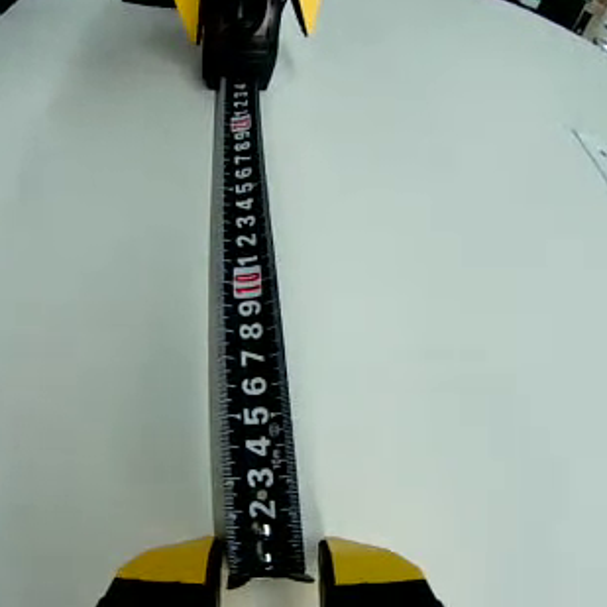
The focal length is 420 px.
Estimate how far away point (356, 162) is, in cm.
20.0
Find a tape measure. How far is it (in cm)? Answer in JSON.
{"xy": [262, 529], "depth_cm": 11.5}
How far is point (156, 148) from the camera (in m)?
0.192
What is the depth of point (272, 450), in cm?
12.6
